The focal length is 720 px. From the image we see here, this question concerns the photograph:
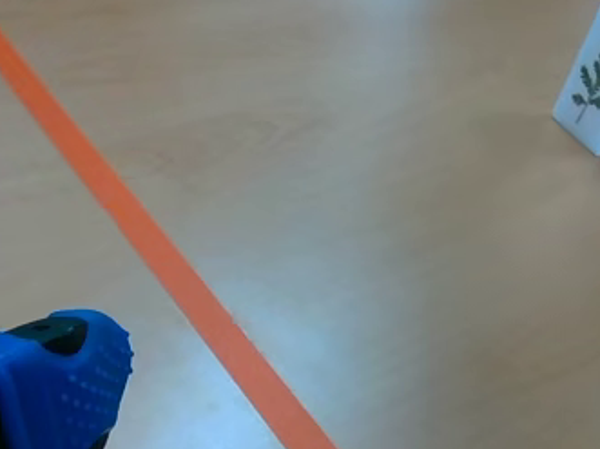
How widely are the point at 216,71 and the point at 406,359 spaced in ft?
0.841

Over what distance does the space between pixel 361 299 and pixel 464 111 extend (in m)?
0.209

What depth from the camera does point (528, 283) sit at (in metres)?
0.400

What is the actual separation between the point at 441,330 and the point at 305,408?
0.088 m

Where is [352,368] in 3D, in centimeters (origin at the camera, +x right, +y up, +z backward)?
(2.6, -7.0, -34.2)

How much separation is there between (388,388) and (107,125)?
0.240 m

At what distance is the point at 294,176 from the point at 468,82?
0.192 meters

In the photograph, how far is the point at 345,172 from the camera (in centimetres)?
44.8

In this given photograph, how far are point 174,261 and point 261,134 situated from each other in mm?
122

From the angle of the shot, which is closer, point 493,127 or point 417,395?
point 417,395

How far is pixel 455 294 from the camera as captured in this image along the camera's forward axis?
1.269ft

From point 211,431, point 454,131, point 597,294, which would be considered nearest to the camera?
point 211,431

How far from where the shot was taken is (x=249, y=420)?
0.315 metres

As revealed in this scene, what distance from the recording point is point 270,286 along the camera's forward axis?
0.374 metres

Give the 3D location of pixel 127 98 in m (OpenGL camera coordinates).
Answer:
(-0.108, 0.079, -0.474)

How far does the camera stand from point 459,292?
0.387 meters

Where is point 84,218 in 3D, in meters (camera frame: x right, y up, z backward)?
(-0.114, 0.002, -0.393)

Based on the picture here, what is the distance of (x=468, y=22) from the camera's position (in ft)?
2.054

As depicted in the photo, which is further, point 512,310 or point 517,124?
point 517,124

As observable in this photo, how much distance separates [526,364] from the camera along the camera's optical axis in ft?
1.168

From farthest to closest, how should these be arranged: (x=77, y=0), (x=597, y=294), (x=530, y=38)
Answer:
(x=530, y=38) → (x=77, y=0) → (x=597, y=294)

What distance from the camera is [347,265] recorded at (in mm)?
391

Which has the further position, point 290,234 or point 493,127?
point 493,127
